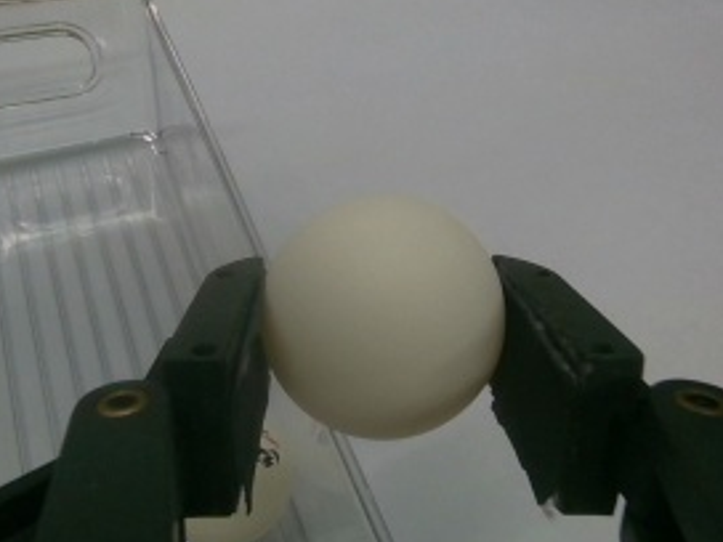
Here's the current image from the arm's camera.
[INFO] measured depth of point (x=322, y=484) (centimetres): 19
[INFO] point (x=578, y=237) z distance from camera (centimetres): 28
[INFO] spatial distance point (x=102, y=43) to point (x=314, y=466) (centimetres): 18
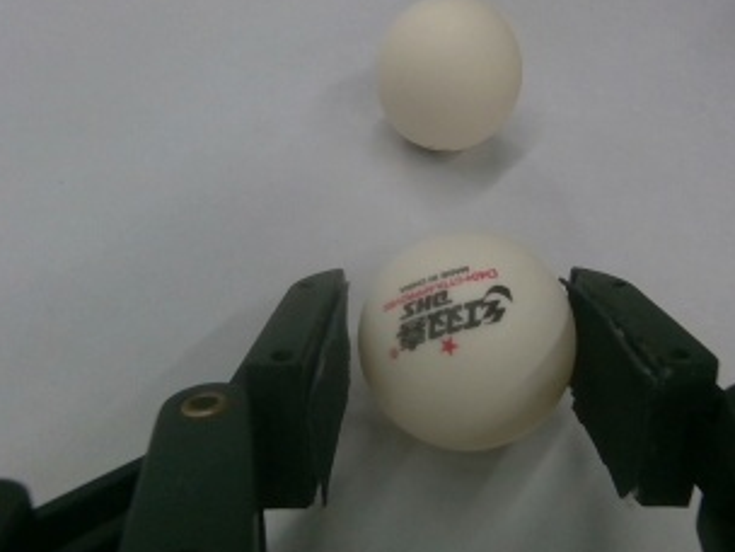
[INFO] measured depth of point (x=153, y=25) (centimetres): 18
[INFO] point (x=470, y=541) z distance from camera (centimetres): 10
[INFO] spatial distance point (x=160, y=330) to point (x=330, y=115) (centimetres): 8
